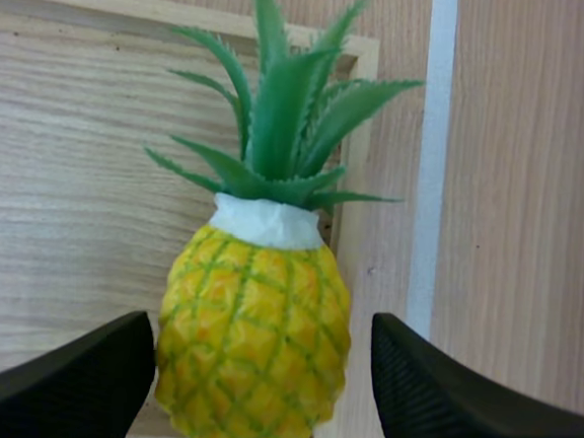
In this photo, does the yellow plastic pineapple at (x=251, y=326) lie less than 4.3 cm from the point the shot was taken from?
no
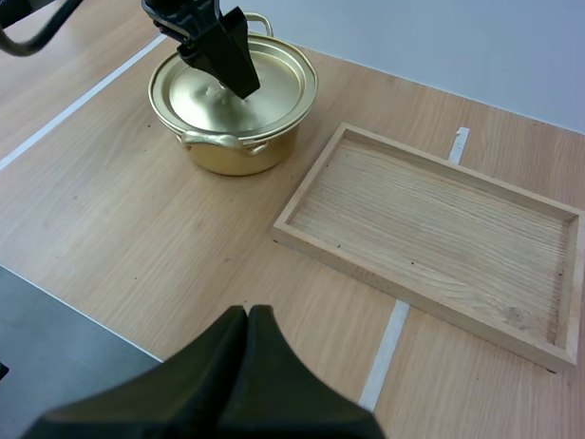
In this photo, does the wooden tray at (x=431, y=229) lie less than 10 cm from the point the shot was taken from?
no
